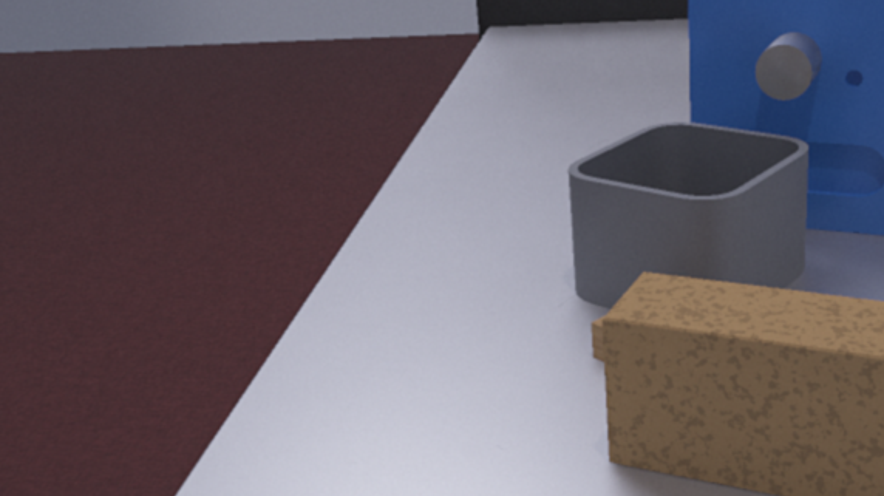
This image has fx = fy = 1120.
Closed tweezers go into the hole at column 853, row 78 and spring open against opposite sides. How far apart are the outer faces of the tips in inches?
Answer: Approximately 0.3 inches.
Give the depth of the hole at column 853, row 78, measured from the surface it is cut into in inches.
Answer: Approximately 0.2 inches.
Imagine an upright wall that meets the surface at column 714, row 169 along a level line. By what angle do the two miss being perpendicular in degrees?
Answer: Approximately 90°.
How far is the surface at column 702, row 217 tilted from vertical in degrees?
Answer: Approximately 0°.
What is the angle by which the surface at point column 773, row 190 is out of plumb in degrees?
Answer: Approximately 0°.
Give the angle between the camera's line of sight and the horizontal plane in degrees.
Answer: Approximately 22°.
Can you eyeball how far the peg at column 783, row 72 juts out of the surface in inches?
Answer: Approximately 1.1 inches.
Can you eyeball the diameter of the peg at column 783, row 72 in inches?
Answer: Approximately 1.1 inches.
